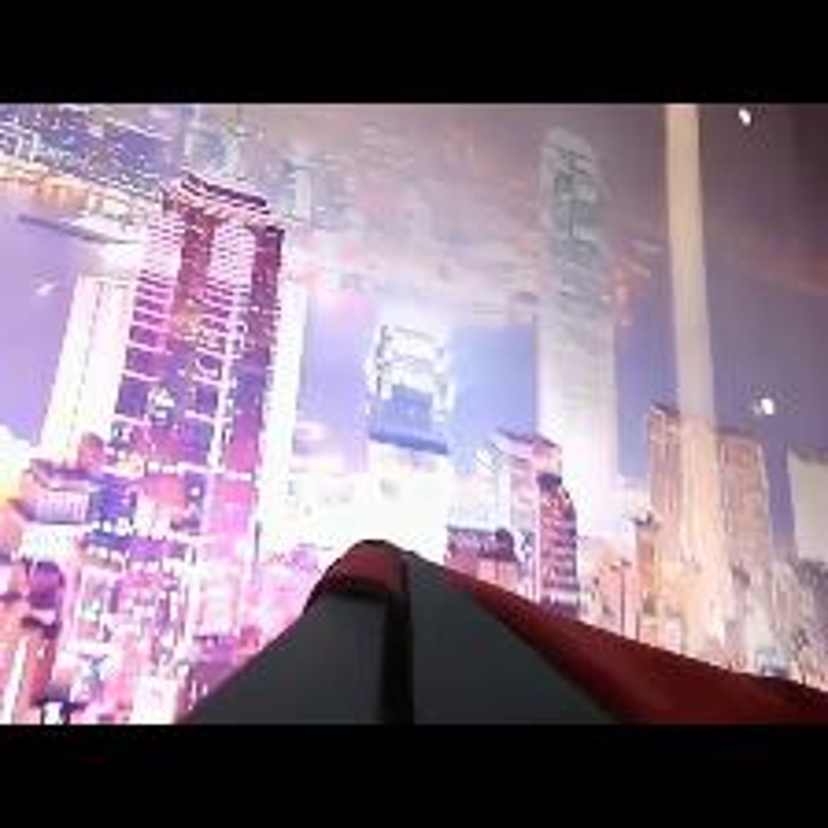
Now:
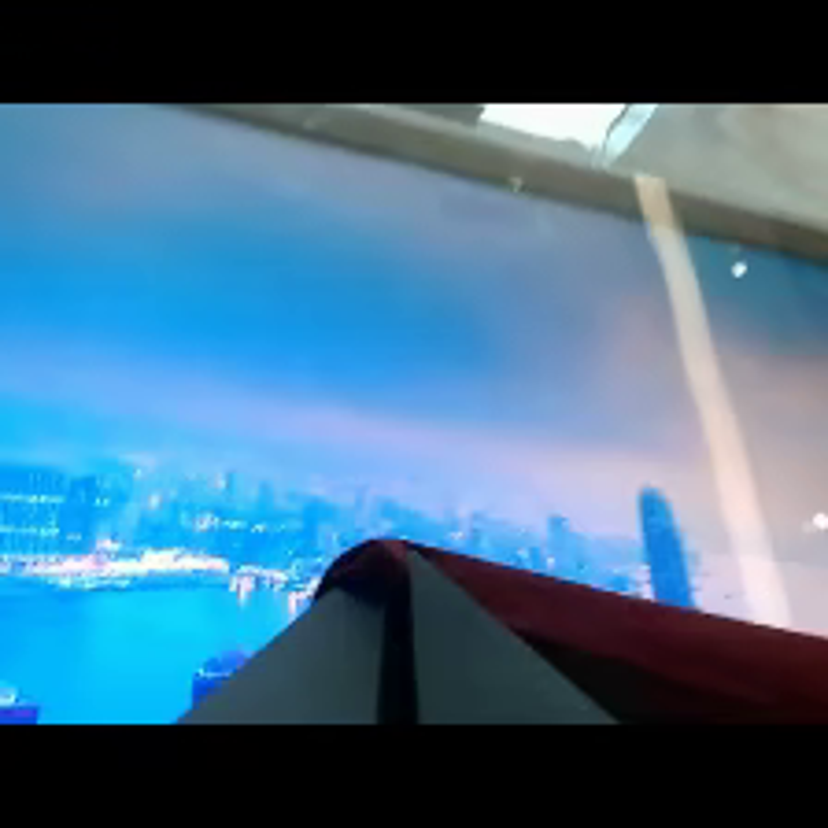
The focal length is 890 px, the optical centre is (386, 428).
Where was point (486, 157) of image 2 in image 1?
out of view
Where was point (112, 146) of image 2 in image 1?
out of view
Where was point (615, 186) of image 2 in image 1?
out of view
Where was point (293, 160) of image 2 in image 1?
out of view
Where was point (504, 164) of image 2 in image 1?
out of view
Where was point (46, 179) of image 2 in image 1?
out of view
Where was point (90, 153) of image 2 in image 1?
out of view
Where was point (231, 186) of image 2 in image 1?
out of view
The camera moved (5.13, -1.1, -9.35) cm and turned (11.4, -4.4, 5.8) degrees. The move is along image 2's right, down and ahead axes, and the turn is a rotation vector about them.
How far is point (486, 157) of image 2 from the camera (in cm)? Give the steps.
Match in image 1: out of view, so can't triangulate
Depth by eye ≈ 84.7 cm
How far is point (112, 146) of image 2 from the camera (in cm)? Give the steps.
Match in image 1: out of view, so can't triangulate
Depth by eye ≈ 72.8 cm
